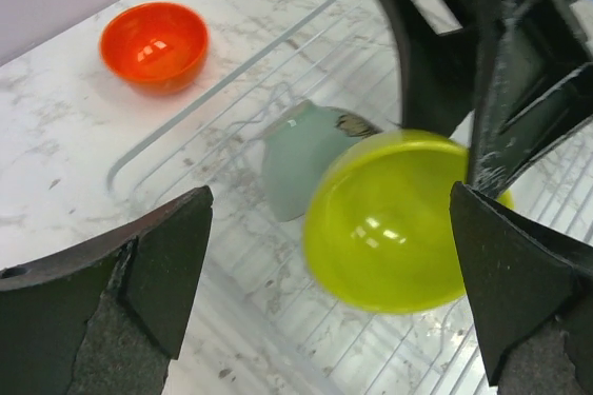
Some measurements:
Q1. Which sits closer to the camera, the rack at 334,58 or the lime green bowl at 378,247, in this frame?
A1. the lime green bowl

Q2. To pick up the orange bowl at 154,44, how wide is it across in m?
A2. 0.111 metres

Q3. In three-dimensional space, how far apart are the orange bowl at 154,44 and the lime green bowl at 378,247 in m?
A3. 0.364 metres

